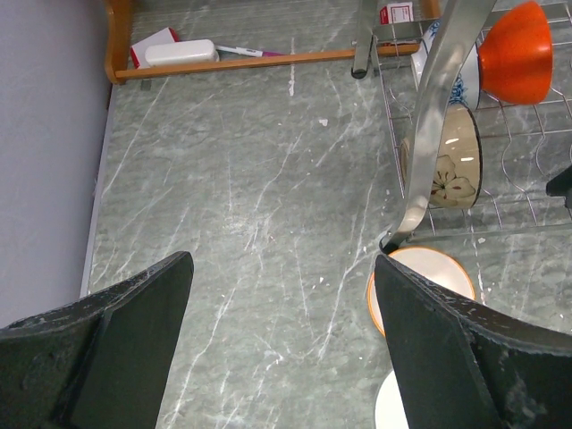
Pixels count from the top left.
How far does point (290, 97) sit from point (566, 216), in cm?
About 39.5 centimeters.
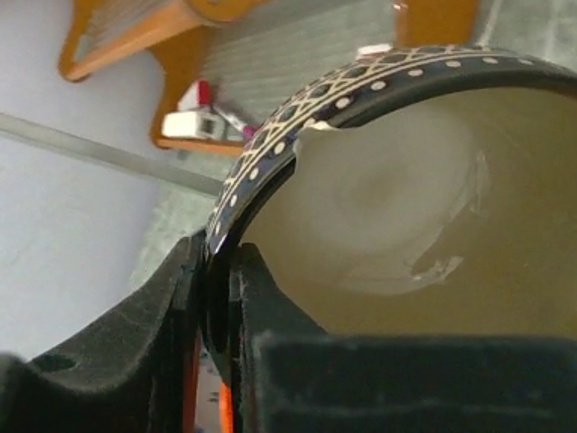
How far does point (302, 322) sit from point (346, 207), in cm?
About 7.3 centimeters.
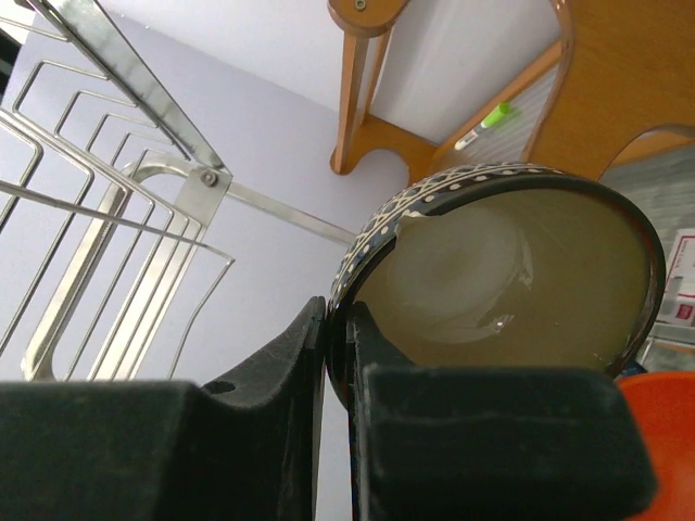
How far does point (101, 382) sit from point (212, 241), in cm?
About 74.2 centimeters.
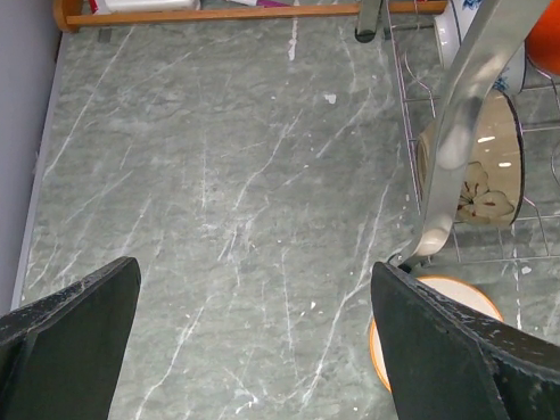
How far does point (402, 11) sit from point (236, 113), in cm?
About 21.6 centimeters.
